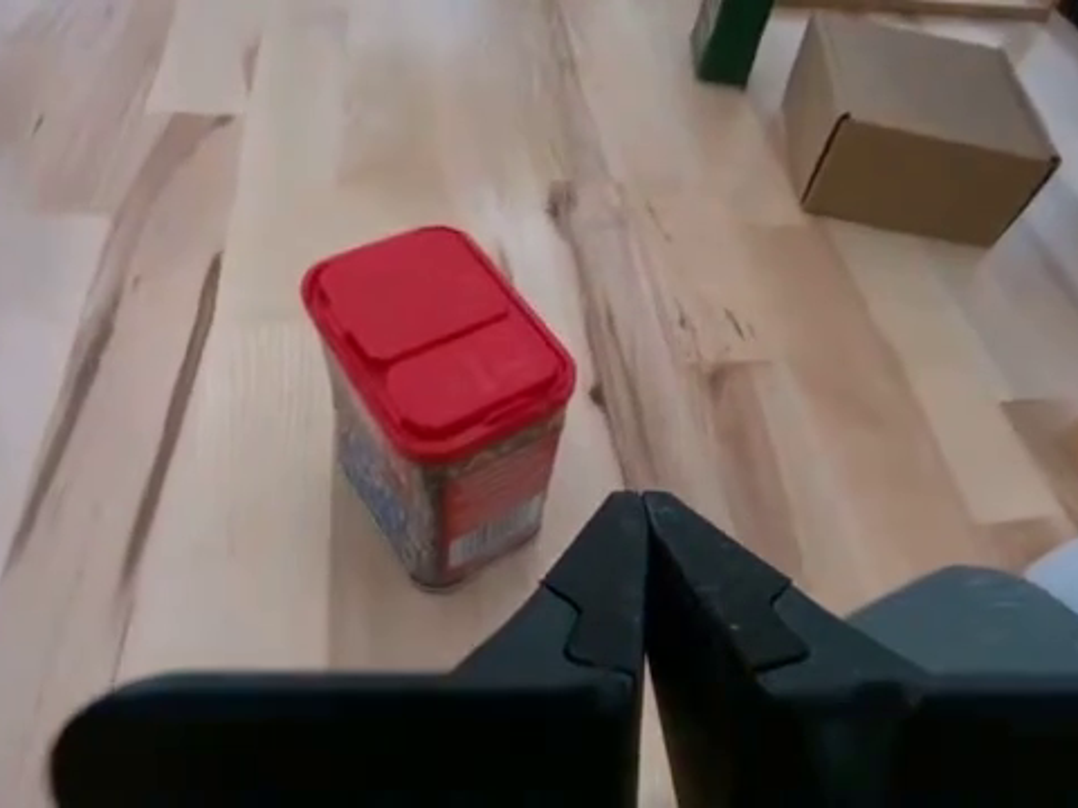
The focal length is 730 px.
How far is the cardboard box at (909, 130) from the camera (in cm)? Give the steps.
True span ~ 13.4 cm
Edge pixels: (785, 105), (1056, 161)
Span in the image = sqrt((1056 - 785)**2 + (161 - 105)**2) = 277 px
Distance = focal length * true span / span in the image = 730 * 13.4 / 277 = 35.3 cm
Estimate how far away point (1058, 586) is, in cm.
25.0
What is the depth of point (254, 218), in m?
0.30
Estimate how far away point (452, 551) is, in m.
0.20
